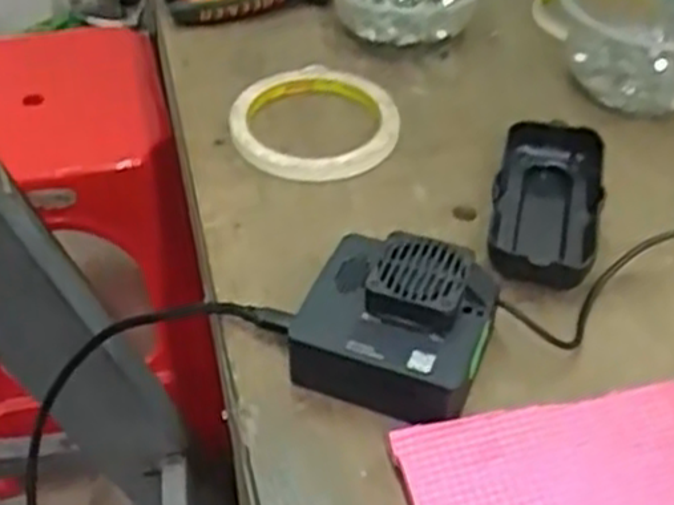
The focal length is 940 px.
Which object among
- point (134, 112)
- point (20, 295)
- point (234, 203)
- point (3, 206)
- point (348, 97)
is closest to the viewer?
point (234, 203)

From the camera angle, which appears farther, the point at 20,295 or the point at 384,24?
the point at 20,295

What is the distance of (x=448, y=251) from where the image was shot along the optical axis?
41.3cm

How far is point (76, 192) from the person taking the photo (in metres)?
0.95

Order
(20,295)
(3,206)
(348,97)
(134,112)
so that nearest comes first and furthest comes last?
(348,97), (3,206), (20,295), (134,112)

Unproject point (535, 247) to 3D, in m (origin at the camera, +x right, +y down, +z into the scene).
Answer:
(0.103, -0.002, 0.488)

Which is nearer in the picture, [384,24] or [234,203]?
[234,203]

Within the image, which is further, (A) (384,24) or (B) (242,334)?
(A) (384,24)

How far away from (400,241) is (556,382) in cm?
9.4

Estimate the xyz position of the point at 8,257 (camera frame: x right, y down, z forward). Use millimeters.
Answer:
(-261, 4, 736)

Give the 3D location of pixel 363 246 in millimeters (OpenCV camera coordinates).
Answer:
(12, -3, 426)

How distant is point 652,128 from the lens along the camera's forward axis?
0.56m

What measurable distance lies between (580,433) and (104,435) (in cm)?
69.7

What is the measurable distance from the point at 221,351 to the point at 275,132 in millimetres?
155

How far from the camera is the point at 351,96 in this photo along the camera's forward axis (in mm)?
559

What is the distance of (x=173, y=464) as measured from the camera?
979mm

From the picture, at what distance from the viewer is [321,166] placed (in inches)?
20.06

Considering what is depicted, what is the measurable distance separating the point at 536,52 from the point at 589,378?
0.843 feet

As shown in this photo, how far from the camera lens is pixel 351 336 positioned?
39.9 centimetres

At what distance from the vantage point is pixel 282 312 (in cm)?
43.5

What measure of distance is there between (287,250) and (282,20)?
0.21 m

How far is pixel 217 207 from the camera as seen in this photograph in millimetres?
494

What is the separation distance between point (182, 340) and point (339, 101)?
0.54m
